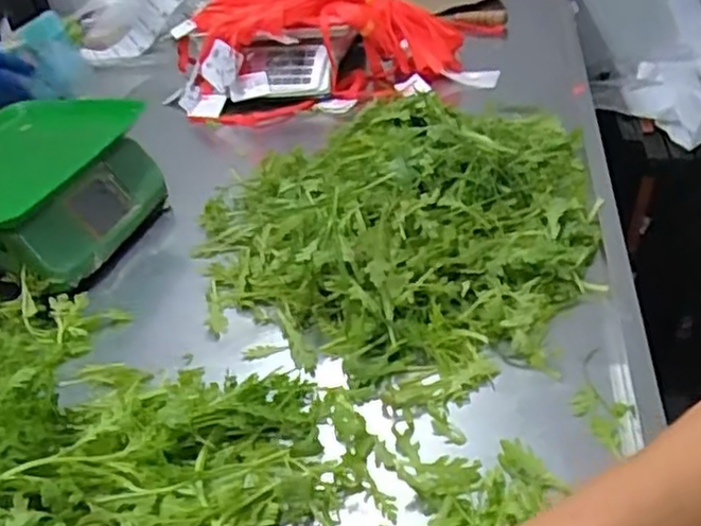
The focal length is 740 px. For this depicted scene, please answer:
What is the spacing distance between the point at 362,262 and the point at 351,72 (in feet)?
1.95

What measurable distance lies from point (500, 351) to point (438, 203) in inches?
6.79

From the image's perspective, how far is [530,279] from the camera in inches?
26.62

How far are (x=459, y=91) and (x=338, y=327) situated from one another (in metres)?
0.59

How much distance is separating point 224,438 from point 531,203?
0.39 metres

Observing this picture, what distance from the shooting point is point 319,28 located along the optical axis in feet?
3.56

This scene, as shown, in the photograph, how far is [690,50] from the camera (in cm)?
155.3

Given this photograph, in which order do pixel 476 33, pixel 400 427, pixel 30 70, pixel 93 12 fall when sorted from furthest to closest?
pixel 93 12
pixel 476 33
pixel 30 70
pixel 400 427

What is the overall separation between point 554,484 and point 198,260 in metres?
0.45

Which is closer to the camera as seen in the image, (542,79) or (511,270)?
(511,270)

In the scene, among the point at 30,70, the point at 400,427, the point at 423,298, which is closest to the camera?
the point at 400,427

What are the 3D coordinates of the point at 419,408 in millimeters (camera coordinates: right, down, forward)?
(55, 117, 595)

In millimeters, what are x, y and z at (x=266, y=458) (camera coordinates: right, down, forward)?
(-62, 143, 540)

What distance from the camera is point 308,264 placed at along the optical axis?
0.67 metres

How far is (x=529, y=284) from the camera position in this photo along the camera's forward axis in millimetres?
673

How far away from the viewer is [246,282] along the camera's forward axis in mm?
722

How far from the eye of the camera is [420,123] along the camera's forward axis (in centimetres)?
81.5

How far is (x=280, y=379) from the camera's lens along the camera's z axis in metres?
0.59

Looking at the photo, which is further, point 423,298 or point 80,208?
point 80,208

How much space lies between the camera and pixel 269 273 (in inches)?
28.21

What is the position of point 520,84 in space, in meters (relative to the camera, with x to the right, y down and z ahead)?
(0.294, -0.310, 1.298)

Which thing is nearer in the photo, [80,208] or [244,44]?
[80,208]

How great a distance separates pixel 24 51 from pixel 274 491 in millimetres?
761
